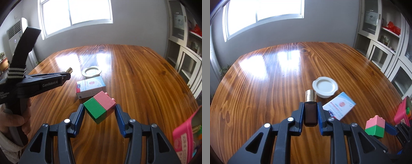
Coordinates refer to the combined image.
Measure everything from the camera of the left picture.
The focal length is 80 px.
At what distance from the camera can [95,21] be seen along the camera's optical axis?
34.56 inches

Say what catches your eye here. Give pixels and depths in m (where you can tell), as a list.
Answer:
- white shallow bowl (91, 72): 0.255 m
- wooden table (139, 75): 0.247 m
- pink container (183, 137)

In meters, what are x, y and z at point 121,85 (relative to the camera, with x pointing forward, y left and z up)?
(0.223, -0.064, 0.003)

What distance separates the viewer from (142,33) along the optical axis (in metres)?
0.839

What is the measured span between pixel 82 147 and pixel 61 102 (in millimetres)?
133

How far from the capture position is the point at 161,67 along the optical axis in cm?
28.6

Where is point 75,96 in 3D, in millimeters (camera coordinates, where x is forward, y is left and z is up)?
(209, 68, -27)

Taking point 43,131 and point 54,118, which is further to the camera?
point 54,118

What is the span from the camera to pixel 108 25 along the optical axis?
86.7 cm

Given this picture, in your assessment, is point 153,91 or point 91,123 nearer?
point 91,123

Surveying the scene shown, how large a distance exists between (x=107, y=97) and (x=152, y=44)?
1347 millimetres

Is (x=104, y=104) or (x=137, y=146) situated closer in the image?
(x=137, y=146)

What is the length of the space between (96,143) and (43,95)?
0.230m

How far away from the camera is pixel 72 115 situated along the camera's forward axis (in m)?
0.086

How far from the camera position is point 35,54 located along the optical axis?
127.2 centimetres

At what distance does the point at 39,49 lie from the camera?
3.896 feet

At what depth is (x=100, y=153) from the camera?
101 mm

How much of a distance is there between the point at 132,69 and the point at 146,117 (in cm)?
19.3
